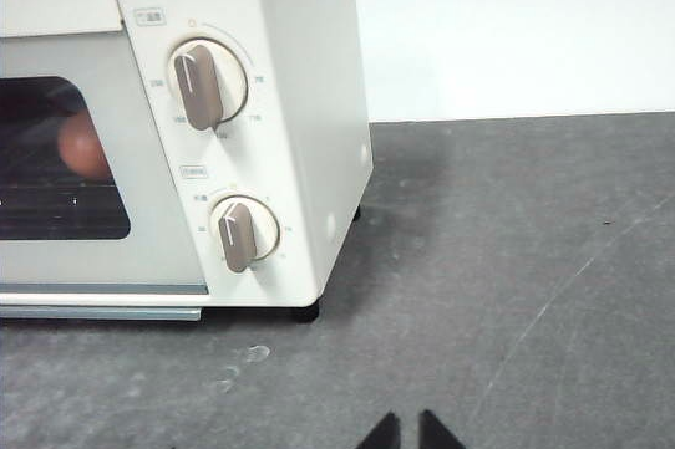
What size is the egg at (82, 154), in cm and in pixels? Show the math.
True size ~ 3.2 cm
Endpoints: (68, 118), (92, 179)
Size in the image = sqrt((92 - 68)**2 + (179 - 118)**2) = 66 px
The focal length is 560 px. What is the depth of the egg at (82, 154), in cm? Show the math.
Depth = focal length * true size / size in the image = 560 * 3.2 / 66 = 27.2 cm
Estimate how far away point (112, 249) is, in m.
0.318
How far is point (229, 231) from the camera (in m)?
0.278
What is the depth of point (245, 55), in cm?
24.7
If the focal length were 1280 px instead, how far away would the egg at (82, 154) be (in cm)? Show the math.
Depth = focal length * true size / size in the image = 1280 * 3.2 / 66 = 62.1 cm
